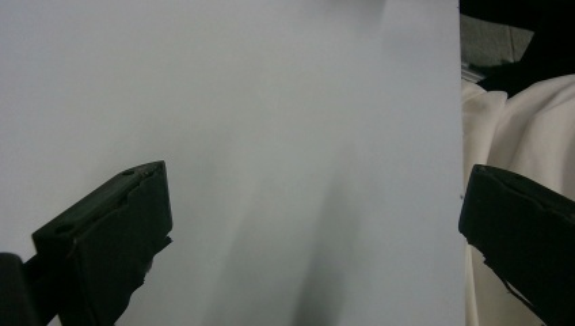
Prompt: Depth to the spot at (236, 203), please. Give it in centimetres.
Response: Maybe 15.0 centimetres.

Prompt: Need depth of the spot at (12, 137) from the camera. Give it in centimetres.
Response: I'd estimate 14.5 centimetres.

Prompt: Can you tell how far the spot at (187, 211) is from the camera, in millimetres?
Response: It's 144 millimetres away.

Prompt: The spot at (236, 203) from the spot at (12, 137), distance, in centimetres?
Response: They're about 11.5 centimetres apart.

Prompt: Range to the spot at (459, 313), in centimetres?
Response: Roughly 14.4 centimetres.

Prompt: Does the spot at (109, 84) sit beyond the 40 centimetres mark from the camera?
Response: no

